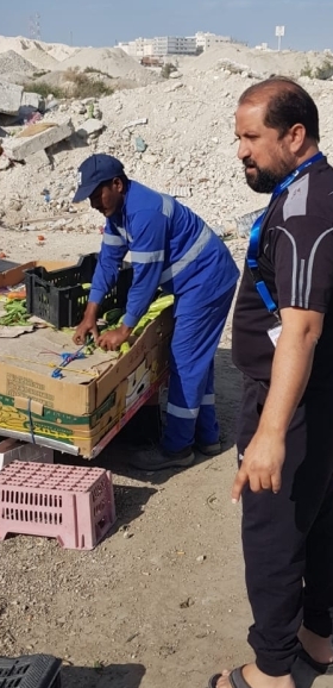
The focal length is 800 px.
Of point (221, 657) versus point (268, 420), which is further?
point (221, 657)

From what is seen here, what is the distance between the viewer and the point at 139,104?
51.6 ft

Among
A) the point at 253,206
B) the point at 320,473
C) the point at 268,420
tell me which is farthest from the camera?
the point at 253,206

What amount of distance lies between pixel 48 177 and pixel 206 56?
17.7m

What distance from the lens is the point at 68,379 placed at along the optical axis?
3.90 meters

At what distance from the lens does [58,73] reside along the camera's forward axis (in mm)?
25430

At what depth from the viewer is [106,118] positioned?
15.5 meters

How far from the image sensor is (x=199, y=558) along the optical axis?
12.4ft

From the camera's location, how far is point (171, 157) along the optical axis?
14.0 meters

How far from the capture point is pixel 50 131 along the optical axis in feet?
46.3

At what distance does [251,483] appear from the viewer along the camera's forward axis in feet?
6.88

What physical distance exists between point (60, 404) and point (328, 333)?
1698 millimetres

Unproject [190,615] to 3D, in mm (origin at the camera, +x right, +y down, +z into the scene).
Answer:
(99, 1096, 3377)

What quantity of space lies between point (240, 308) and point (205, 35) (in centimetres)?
7456

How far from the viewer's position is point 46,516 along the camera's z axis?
150 inches

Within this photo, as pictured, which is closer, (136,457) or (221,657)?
(221,657)

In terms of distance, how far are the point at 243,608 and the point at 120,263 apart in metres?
1.99

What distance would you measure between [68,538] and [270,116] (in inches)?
93.1

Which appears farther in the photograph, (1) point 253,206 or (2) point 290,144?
(1) point 253,206

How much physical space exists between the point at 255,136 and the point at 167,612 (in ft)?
6.85

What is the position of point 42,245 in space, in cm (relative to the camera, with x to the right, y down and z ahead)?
(-170, -135, 1093)

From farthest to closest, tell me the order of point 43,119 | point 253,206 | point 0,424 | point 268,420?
point 43,119, point 253,206, point 0,424, point 268,420

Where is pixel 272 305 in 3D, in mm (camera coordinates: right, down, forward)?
(305, -112, 2302)
